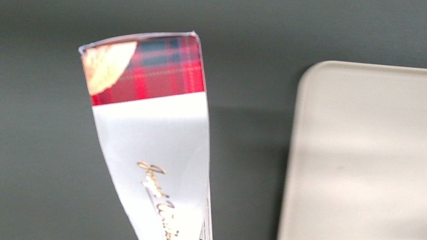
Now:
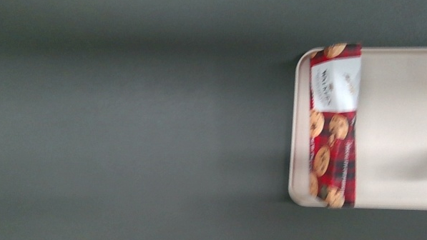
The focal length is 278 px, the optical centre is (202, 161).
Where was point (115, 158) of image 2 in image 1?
[43, 189]
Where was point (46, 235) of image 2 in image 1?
out of view
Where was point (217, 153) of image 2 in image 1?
hidden
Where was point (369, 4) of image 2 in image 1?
[400, 8]
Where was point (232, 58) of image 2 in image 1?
[210, 65]
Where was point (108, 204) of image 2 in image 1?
out of view
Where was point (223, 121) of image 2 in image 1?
hidden
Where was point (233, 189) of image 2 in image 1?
hidden
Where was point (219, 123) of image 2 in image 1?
hidden
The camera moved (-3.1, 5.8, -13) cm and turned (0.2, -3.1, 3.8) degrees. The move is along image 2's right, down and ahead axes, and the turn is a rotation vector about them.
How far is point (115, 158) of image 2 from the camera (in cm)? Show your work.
In image 1: (43, 189)
Lens distortion: small
Without the rotation = (43, 189) rotated by (-0.2, 3.1, -3.8) degrees = (64, 199)
Shift in x = 64 - 115 = -51 px
Pixels from centre = 64 - 202 = -138 px
Depth = (focal length * move right - pixels from centre * move ahead) / shift = (278 * (-3.1) - (-138) * (-13)) / (-51) = (-861.8 - 1794) / (-51) = -2655.8 / (-51) = 52.1 cm
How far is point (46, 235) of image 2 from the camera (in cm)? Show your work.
In image 1: out of view, so can't triangulate
Estimated depth: about 55.6 cm
